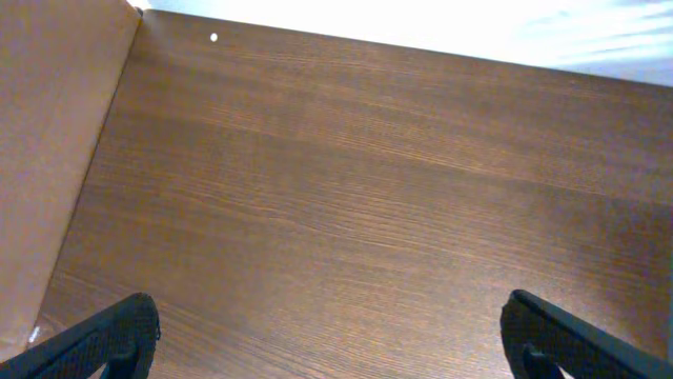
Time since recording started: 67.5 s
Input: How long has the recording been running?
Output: 67.5 s
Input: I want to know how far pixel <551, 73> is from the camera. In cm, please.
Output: Roughly 41.7cm.
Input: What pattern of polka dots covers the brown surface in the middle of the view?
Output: No polka dots; it has wood grain.
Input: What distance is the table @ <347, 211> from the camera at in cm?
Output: About 39.4cm from the camera.
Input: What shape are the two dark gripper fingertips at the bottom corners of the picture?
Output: They are elongated with rounded tips.
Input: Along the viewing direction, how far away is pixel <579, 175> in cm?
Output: Close to 39.0cm.
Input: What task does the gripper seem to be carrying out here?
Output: No clear task is visible; the open gripper is just over a mostly bare surface.
